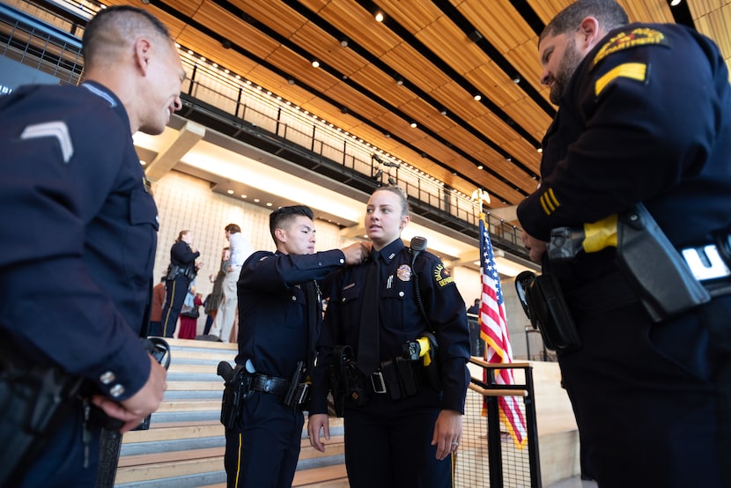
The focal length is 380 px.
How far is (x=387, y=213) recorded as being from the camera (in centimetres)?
211

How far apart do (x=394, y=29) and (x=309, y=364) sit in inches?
320

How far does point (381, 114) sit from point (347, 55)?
2375mm

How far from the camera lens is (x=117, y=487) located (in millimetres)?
2361

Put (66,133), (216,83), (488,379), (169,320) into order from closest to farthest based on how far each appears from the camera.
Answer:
1. (66,133)
2. (488,379)
3. (169,320)
4. (216,83)

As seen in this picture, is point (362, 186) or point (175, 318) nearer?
point (175, 318)

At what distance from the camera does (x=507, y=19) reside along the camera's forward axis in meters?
7.66

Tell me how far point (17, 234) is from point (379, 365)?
144cm

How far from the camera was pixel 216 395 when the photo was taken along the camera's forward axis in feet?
13.5

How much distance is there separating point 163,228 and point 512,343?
52.7 ft

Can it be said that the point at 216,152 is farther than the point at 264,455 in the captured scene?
Yes

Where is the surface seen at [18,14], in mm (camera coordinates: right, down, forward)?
(-1500, -993, 1633)

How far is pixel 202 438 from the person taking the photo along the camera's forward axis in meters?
3.22

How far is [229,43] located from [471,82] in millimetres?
5912

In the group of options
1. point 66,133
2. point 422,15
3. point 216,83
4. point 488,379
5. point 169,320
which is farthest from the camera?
point 216,83

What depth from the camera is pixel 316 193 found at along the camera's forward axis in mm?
11719

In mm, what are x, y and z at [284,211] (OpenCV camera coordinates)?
(-513, -202, 2375)

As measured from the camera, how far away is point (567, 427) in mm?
5125

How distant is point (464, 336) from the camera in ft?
5.88

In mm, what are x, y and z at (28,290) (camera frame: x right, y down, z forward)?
(-545, 75, 611)

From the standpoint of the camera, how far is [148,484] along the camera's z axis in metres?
2.52

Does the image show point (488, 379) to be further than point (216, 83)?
No

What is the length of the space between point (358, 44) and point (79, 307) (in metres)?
9.19
